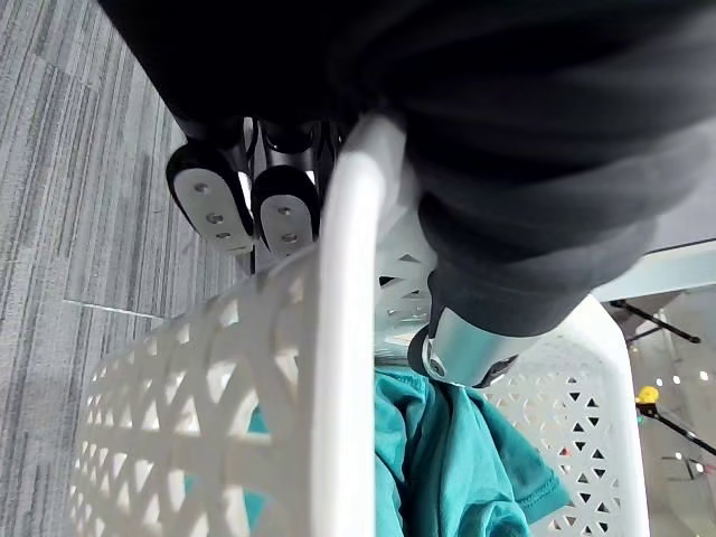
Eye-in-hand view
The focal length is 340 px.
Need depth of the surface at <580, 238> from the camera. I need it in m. 0.056 metres.
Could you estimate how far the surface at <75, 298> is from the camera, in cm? 57.8 centimetres.
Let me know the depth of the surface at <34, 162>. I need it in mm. 558 millimetres.
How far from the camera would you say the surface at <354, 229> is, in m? 0.053 metres.
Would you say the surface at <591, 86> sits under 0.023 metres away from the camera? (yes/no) No.
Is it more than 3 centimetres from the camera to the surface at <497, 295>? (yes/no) Yes.
